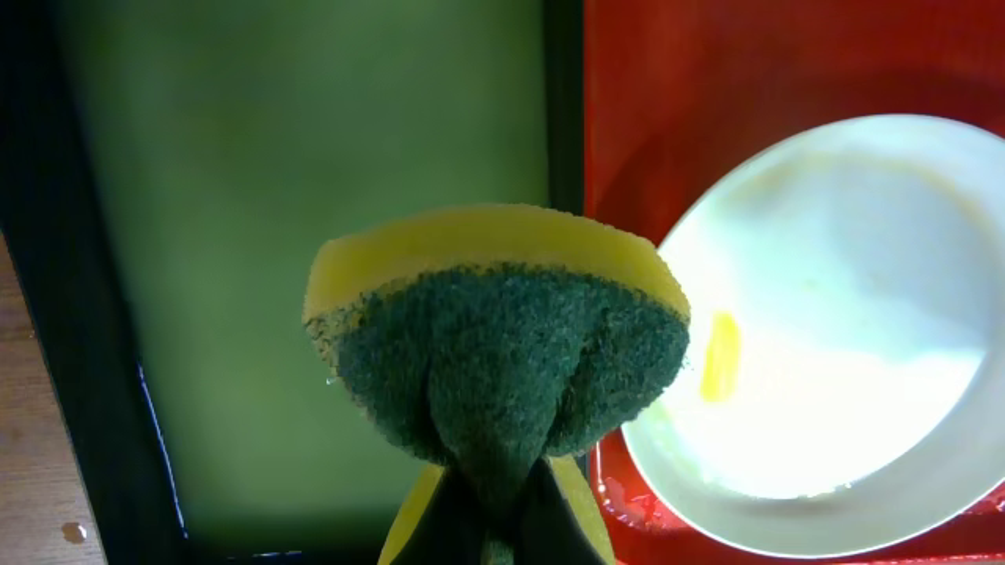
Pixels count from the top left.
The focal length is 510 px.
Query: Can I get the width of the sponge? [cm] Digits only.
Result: 4
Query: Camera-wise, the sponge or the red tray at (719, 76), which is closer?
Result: sponge
